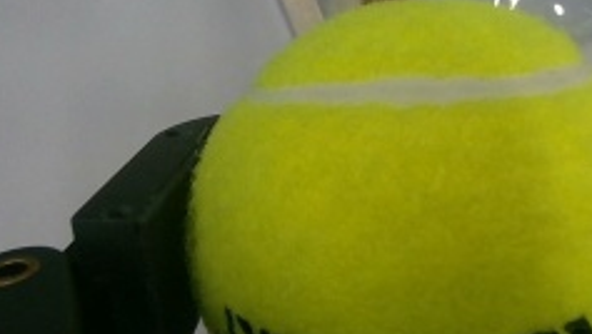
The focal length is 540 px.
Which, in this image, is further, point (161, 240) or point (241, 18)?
point (241, 18)

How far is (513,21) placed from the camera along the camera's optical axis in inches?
2.66

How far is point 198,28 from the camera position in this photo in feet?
0.683

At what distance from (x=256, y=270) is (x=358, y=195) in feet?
0.048

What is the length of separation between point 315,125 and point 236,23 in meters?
0.153

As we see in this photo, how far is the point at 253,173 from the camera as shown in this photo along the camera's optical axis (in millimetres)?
64

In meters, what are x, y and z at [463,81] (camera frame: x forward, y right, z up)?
(0.060, 0.019, 0.010)

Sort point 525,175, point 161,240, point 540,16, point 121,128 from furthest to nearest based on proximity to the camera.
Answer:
1. point 121,128
2. point 540,16
3. point 161,240
4. point 525,175

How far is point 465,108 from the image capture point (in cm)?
5.8

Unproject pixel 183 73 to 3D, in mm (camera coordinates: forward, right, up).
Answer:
(203, -40, 34)

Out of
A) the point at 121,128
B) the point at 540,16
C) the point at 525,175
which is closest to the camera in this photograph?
the point at 525,175

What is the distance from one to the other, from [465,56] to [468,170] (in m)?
0.015

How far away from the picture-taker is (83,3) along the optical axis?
224 millimetres

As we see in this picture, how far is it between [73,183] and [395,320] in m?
0.168

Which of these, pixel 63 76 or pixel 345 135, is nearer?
pixel 345 135

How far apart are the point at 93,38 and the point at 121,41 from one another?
1.2cm

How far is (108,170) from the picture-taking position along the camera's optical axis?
0.647 ft

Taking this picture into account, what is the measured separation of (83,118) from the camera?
20.7 cm

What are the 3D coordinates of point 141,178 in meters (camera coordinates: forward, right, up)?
(0.084, -0.022, -0.002)

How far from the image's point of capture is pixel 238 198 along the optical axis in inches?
2.56

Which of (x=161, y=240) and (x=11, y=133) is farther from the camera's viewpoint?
(x=11, y=133)

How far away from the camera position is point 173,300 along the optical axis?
0.081 meters

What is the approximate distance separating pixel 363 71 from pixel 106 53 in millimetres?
172
